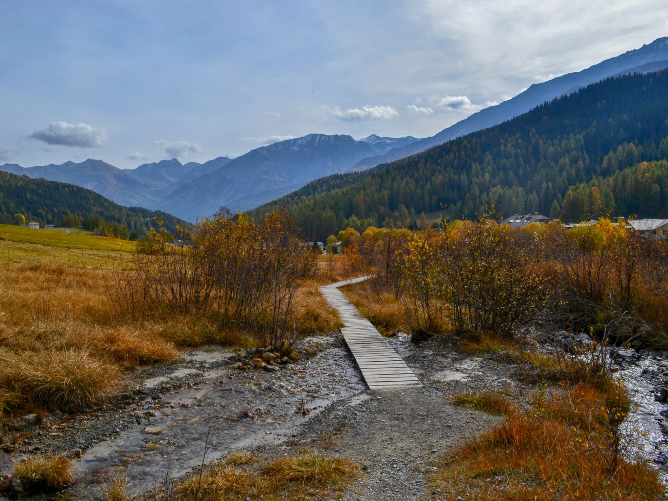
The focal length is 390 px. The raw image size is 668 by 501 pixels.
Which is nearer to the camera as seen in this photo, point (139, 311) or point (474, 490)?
point (474, 490)

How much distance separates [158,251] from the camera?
11.8m

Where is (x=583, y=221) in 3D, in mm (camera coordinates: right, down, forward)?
(10263, -1208, 16016)

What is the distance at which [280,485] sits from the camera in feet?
14.1

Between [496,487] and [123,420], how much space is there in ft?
18.2

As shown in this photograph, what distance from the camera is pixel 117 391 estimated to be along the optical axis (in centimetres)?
707

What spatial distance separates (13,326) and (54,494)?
18.8 feet

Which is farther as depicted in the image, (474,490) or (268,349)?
(268,349)

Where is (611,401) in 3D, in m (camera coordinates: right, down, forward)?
(4.71, 2.56, 6.61)

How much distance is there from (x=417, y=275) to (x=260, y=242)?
4.83 m

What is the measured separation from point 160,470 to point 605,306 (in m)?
13.3

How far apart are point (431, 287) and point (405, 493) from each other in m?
7.45

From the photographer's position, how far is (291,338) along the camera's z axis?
11.3 metres

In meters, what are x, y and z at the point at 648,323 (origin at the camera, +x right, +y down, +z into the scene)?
(9.06, 2.12, 11.22)

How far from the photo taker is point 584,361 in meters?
8.26

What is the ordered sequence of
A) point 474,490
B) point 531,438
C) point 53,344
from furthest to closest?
point 53,344 → point 531,438 → point 474,490

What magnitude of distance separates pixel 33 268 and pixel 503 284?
725 inches

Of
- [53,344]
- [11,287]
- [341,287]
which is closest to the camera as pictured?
[53,344]

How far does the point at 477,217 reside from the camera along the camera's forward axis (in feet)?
36.3

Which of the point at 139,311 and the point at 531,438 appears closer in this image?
the point at 531,438

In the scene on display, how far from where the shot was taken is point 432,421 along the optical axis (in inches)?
241

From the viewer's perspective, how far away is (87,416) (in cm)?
638

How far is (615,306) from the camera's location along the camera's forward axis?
454 inches
